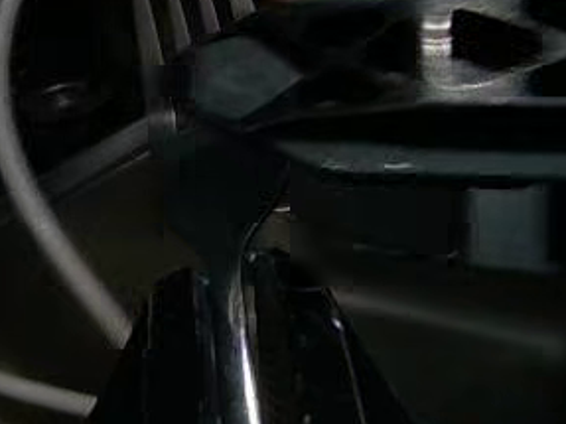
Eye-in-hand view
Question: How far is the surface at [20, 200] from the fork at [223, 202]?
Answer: 30.3cm.

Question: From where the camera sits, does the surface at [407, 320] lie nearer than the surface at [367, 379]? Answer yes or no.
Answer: No.

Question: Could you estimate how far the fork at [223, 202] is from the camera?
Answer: 9.2cm.

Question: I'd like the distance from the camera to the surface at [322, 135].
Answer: 8.8cm.

